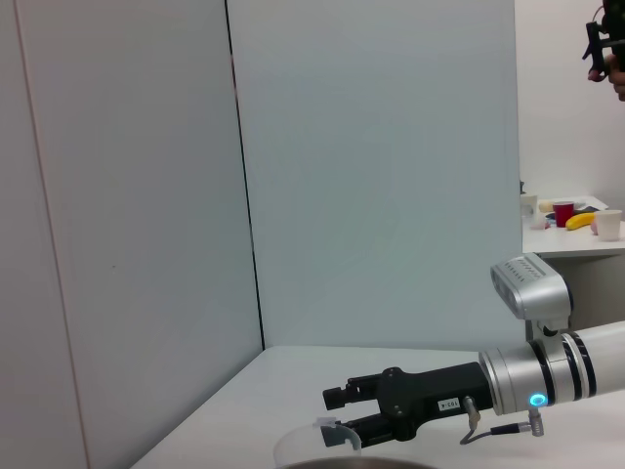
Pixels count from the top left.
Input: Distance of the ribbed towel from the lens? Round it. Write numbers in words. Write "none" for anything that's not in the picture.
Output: none
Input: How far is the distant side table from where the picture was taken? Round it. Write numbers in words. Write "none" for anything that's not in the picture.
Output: One hundred seventy-eight centimetres.
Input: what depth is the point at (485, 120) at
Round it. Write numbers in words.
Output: Eighty-two centimetres.
